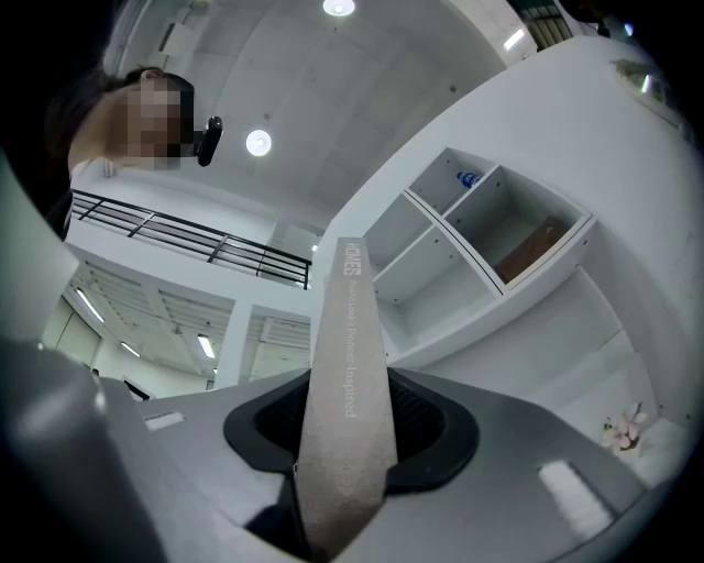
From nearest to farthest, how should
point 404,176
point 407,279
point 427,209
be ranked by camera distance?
1. point 427,209
2. point 407,279
3. point 404,176

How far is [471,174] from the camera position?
533mm

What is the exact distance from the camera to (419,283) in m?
0.737

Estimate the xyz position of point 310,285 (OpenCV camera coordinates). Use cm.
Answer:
(-63.8, 1.5, 255.9)

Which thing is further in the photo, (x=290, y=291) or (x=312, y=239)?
(x=312, y=239)

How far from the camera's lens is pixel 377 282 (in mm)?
693

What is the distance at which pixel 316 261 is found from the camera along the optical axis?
269.6 cm

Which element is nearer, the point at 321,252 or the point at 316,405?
the point at 316,405

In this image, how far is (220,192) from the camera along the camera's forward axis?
3028 mm

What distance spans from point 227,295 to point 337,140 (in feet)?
12.359

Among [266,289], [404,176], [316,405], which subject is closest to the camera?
[316,405]

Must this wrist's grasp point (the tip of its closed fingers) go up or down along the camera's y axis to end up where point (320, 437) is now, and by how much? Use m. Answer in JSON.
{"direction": "down", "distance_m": 0.028}

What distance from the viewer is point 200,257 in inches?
87.03

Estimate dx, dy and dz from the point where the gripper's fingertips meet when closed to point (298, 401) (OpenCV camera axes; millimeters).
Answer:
(-24, 15, -24)

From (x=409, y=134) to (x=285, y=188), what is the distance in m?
3.209

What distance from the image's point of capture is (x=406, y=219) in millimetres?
829

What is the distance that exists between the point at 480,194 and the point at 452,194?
0.336 metres

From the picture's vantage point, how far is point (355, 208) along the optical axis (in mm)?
1952

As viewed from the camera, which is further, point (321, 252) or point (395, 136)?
point (395, 136)

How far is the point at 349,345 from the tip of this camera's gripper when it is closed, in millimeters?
13

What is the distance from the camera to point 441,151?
0.573m

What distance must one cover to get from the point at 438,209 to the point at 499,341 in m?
0.682

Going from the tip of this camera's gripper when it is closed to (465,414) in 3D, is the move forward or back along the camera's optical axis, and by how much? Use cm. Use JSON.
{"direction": "back", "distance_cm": 5.8}

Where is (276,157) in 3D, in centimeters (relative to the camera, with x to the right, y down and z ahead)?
(-172.6, -292.6, 310.5)

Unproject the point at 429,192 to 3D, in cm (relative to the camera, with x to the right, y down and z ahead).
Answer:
(38.2, -44.9, 71.2)

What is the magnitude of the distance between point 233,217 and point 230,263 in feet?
5.118

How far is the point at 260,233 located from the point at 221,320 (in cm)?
203.6
